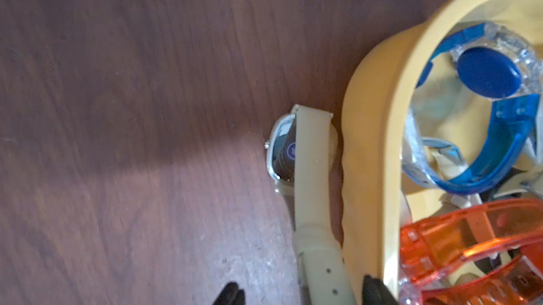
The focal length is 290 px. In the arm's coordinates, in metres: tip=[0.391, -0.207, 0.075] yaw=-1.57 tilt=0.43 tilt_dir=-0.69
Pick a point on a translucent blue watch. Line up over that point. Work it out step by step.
Translucent blue watch: at (493, 56)
Where the gripper would land: (308, 286)
Gap right in the image ≈ 0.092 m
Gap up in the image ≈ 0.072 m
Image right, in the arm's axes = (cos(yaw), sin(yaw)) = (cos(-1.57), sin(-1.57)) = (0.001, -1.000)
Image up, in the arm's axes = (-sin(yaw), cos(yaw)) = (1.000, 0.001)
Move = gap right × image right + gap up × image up = 0.092 × (0.001, -1.000) + 0.072 × (1.000, 0.001) = (0.072, -0.092) m
Target = tip + move = (0.391, -0.207) + (0.072, -0.092) = (0.463, -0.299) m
Distance to move = √(0.072² + (-0.092)²) = 0.117 m
Lined up to begin with (within 0.02 m)? 0.117 ≥ 0.02, so no
